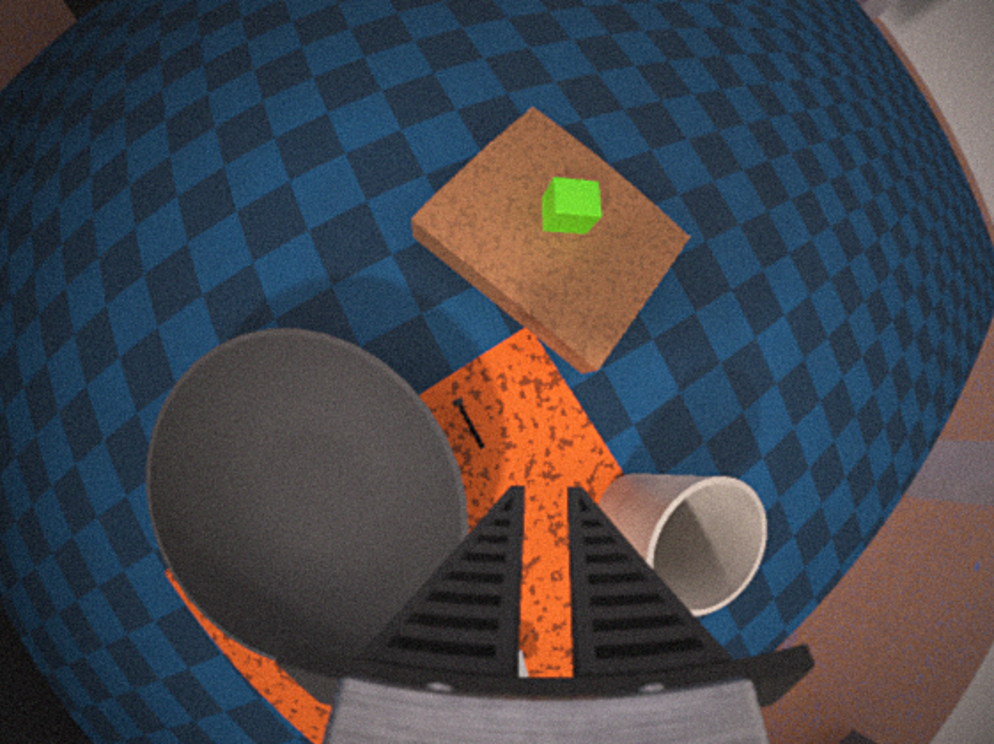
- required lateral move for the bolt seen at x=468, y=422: Left
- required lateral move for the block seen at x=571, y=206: Right
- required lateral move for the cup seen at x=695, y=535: Right
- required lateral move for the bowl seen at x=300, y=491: Left
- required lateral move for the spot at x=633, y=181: Right
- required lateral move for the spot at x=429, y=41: Left
